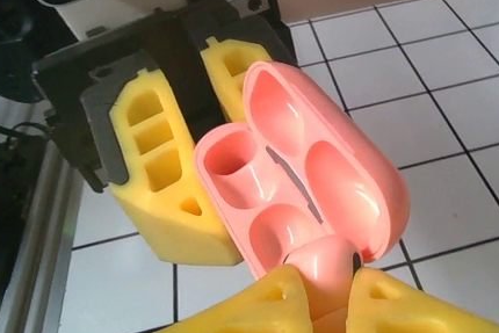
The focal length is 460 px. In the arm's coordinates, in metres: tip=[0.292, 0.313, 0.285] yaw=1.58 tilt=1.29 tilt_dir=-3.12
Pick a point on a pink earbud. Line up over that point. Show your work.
Pink earbud: at (326, 261)
Where the gripper would land: (327, 296)
Error right in the picture: about 0.000 m
Error up in the picture: about 0.004 m
Picture right, in the arm's axes = (cos(yaw), sin(yaw)) = (cos(1.58), sin(1.58)) = (-0.009, 1.000)
Picture up, in the arm's axes = (-sin(yaw), cos(yaw)) = (-1.000, -0.009)
Move = error right * picture right + error up * picture up = 0.000 * (-0.009, 1.000) + 0.004 * (-1.000, -0.009) = (-0.004, 0.000) m
Target = tip + move = (0.292, 0.313) + (-0.004, 0.000) = (0.288, 0.313) m
Distance to move = sqrt((-0.004)^2 + 0.000^2) = 0.004 m
Lined up before moving (within 0.02 m)? 0.004 < 0.02, so yes
